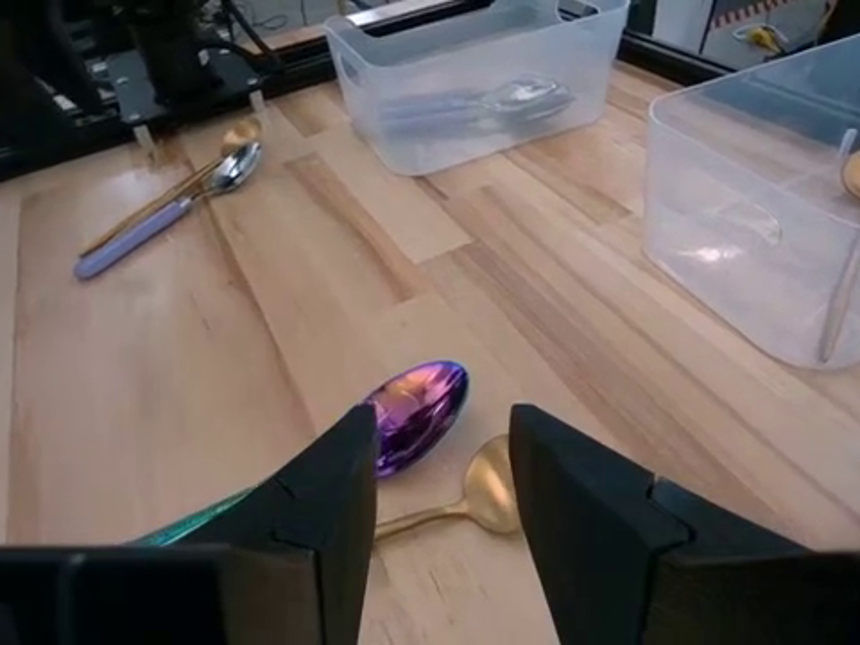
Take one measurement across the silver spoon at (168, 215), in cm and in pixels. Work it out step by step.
Real size: about 16.5 cm
Edge pixels: (77, 279), (260, 152)
Apparent size = sqrt((260 - 77)^2 + (279 - 152)^2) = 223 px
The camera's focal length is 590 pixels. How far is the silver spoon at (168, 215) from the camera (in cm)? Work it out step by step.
Distance from the camera = focal length * real size / apparent size = 590 * 16.5 / 223 = 43.7 cm
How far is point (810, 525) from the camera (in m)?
0.210
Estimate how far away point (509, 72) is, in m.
0.394
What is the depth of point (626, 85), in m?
0.488
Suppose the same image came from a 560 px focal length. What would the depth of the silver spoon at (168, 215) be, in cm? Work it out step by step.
Distance from the camera = focal length * real size / apparent size = 560 * 16.5 / 223 = 41.4 cm
